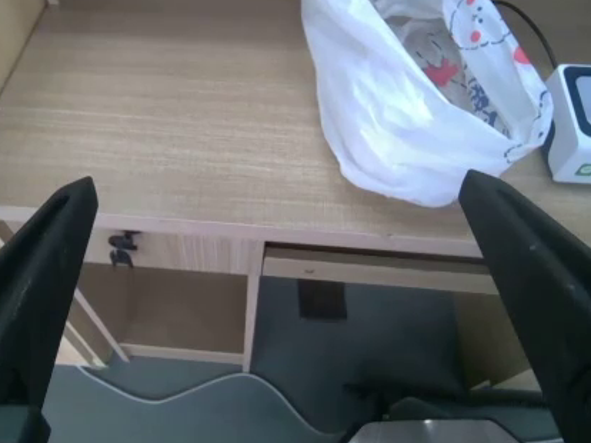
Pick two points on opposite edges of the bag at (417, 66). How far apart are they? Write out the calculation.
True span ≈ 19.4 cm
Edge pixels: (317, 85), (519, 48)
Apparent span = √((519 − 317)² + (85 − 48)²) = 205 px
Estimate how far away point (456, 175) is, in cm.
42.3
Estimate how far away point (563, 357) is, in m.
0.091
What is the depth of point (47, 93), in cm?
54.8
